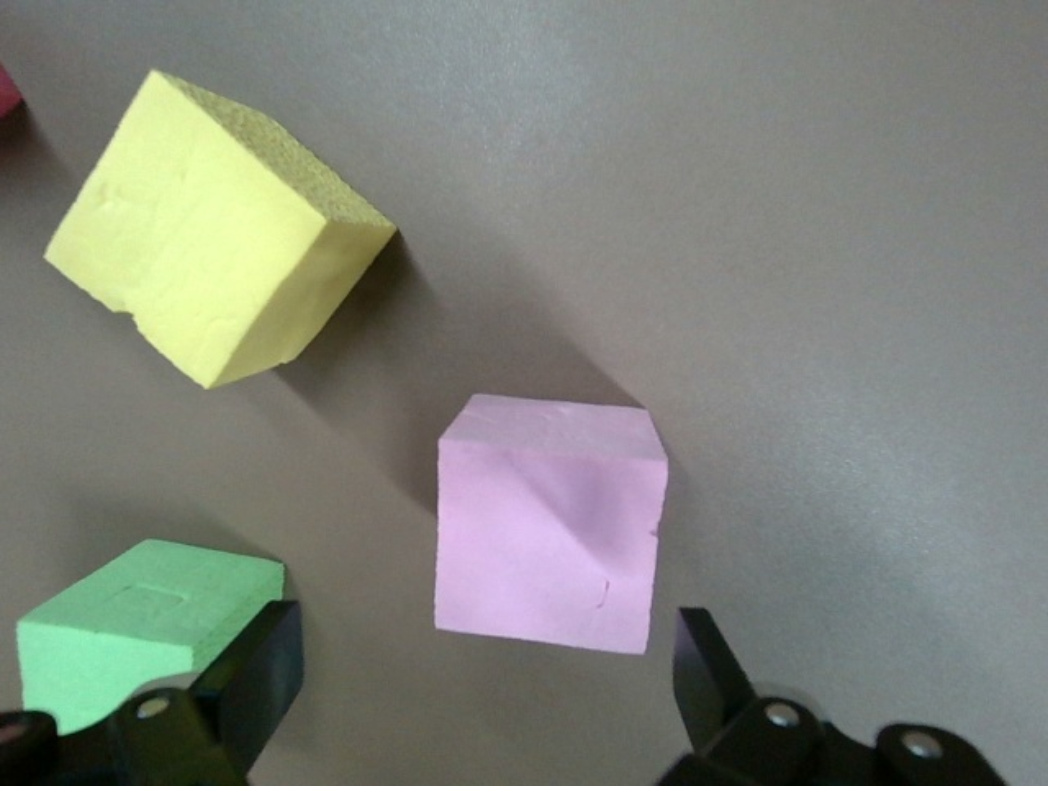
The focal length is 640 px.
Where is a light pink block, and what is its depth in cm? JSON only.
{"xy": [549, 526], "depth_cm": 17.8}
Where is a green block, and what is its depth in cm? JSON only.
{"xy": [140, 631], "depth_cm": 20.6}
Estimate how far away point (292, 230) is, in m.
0.17
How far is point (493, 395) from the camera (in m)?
0.23
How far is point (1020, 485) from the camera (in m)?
0.22
